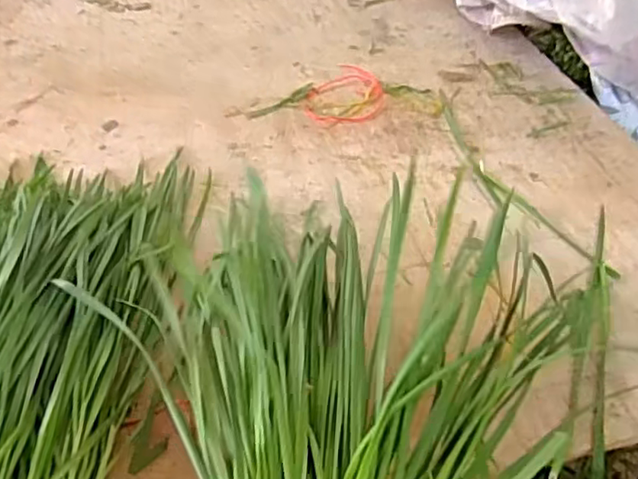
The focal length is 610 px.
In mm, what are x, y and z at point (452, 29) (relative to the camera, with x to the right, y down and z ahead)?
(197, -311, 899)

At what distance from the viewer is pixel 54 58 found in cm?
86.1

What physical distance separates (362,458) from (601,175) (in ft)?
1.545

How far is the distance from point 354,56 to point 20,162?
1.497 feet

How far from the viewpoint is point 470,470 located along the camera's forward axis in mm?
355

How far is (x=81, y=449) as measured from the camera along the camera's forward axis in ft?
1.389

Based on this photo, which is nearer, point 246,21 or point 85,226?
point 85,226

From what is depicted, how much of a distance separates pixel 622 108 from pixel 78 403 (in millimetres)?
765

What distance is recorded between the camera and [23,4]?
0.975m

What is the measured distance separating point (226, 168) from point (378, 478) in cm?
43.1

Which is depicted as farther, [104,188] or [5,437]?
[104,188]

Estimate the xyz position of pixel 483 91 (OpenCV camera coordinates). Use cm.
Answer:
(21.2, -19.1, 78.4)

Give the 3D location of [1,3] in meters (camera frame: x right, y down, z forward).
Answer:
(-0.511, -0.380, 0.978)

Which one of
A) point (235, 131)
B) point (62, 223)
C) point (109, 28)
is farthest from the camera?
point (109, 28)

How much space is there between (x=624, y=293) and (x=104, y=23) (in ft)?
2.659

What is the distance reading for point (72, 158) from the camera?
0.703 m

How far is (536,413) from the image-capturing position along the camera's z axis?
475 millimetres

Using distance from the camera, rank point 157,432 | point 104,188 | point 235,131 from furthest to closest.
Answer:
1. point 235,131
2. point 104,188
3. point 157,432

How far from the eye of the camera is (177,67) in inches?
33.33

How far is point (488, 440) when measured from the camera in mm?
371

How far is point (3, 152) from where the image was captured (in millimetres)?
710

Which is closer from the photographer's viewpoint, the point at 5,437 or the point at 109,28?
the point at 5,437

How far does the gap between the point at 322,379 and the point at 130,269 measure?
0.248 meters
